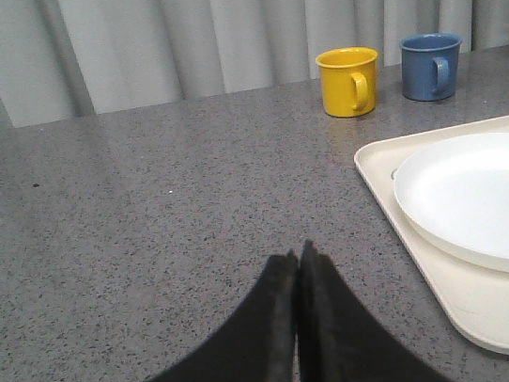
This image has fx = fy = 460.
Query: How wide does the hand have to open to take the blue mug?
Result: 68 mm
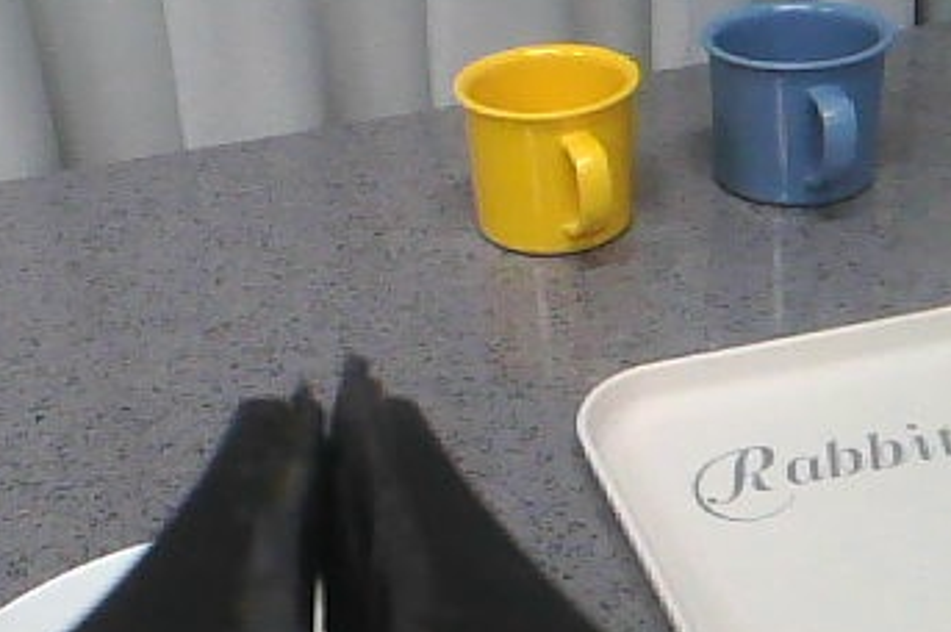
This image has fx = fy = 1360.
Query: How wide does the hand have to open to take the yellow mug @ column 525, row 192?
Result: 68 mm
